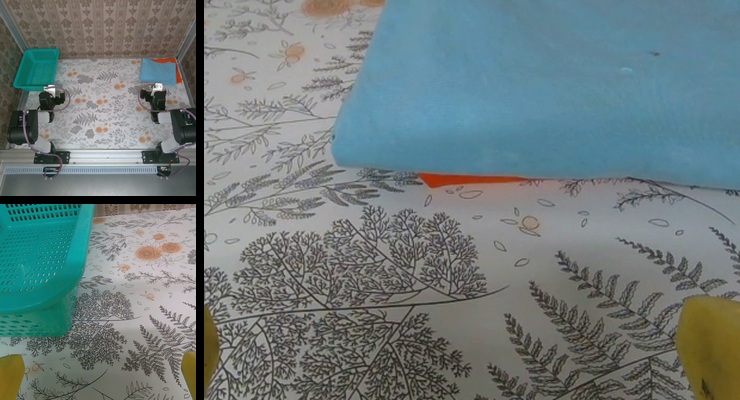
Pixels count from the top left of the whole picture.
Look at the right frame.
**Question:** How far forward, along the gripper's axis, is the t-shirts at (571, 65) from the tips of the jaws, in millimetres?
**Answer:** Close to 160 millimetres.

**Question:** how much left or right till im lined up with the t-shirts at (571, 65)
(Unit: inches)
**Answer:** For the t-shirts at (571, 65): 2.6 inches right.

